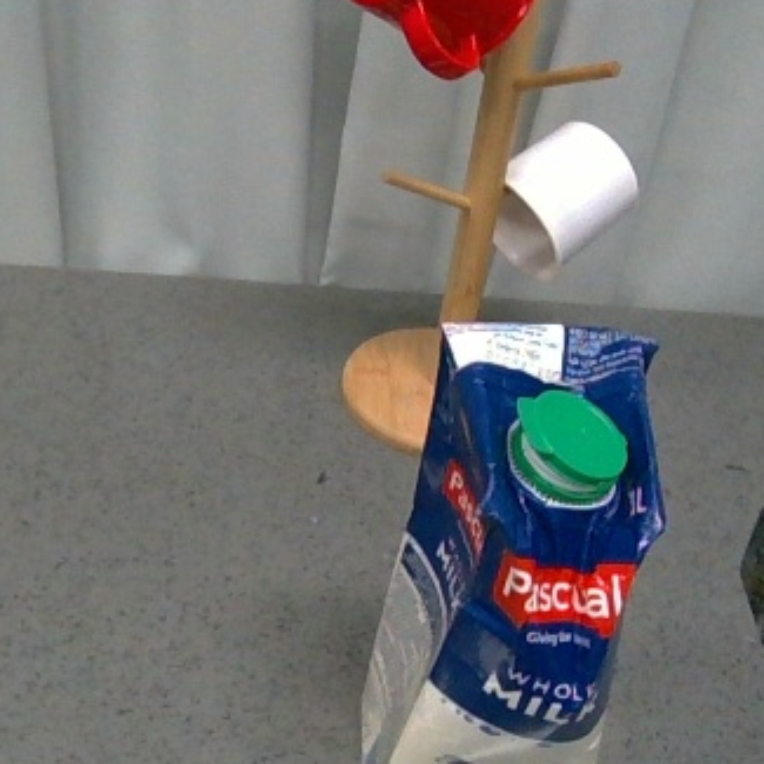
| tool tip to the milk | 7in |
